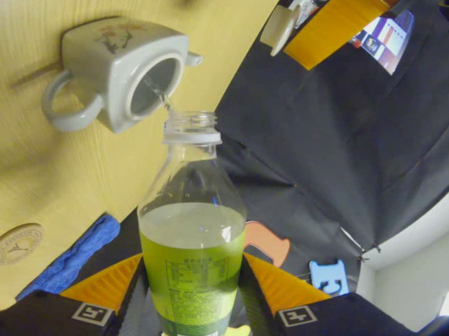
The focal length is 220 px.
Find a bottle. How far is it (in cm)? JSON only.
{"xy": [191, 208], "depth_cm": 9.8}
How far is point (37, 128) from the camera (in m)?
0.15
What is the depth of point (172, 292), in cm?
9.9
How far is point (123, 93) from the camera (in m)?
0.11
